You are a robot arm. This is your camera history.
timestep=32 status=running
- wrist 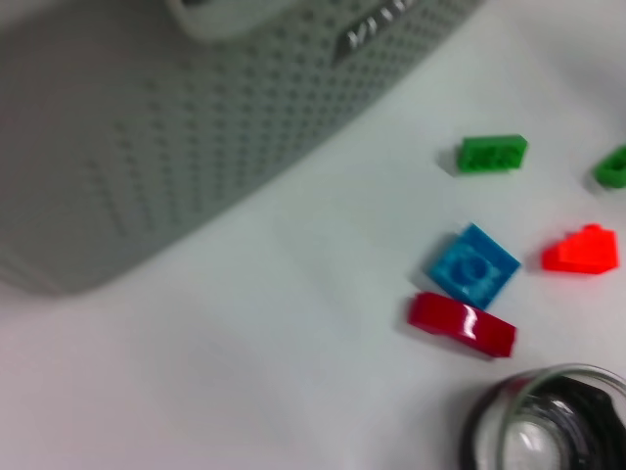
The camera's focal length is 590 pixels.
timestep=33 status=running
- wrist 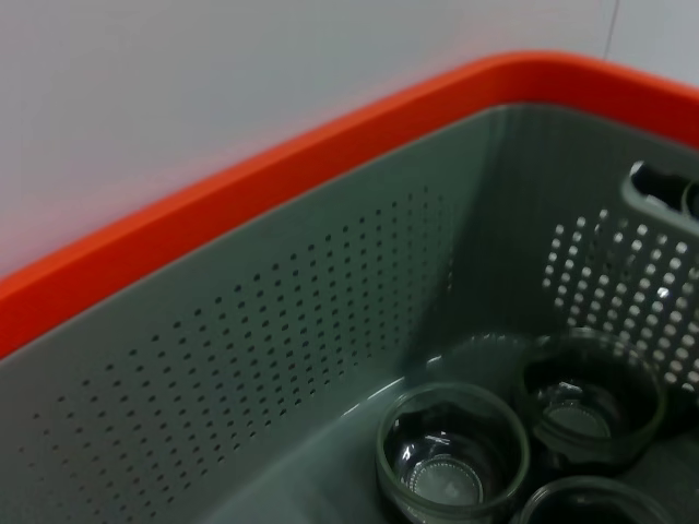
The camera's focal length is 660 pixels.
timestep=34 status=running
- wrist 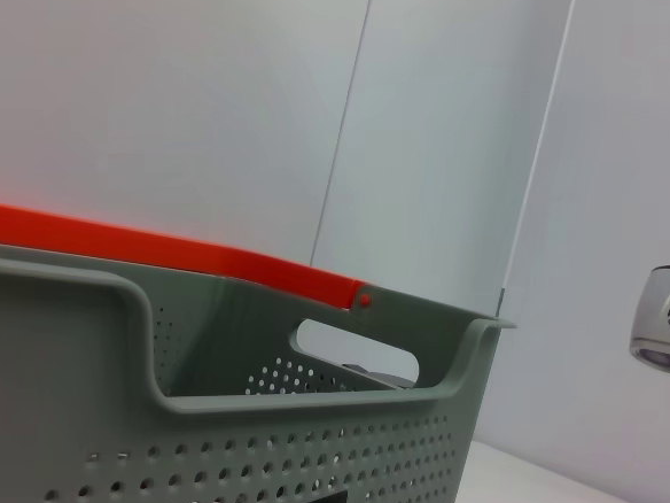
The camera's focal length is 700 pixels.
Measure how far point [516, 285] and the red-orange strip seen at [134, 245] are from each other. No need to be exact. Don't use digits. fifty-nine centimetres
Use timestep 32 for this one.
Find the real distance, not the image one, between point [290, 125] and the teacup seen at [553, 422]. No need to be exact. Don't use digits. eighteen centimetres
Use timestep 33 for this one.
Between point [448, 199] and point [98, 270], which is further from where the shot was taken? point [448, 199]
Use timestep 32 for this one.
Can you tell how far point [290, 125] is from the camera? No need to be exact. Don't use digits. twenty-three centimetres
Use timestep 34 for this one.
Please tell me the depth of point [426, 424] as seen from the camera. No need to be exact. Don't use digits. thirty-four centimetres
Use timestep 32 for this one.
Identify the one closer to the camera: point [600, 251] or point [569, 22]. point [600, 251]
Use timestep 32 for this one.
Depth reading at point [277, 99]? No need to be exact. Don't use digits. twenty centimetres
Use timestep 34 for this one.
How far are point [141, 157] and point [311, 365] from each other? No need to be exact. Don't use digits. nineteen centimetres
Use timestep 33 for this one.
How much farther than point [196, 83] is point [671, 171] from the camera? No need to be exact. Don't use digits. seven centimetres
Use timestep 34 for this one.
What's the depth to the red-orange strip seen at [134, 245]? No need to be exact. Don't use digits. forty-nine centimetres
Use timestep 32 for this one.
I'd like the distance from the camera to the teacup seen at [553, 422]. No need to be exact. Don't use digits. twenty-seven centimetres
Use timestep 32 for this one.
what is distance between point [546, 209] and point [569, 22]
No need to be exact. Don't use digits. twelve centimetres
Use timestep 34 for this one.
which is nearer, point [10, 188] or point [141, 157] point [10, 188]
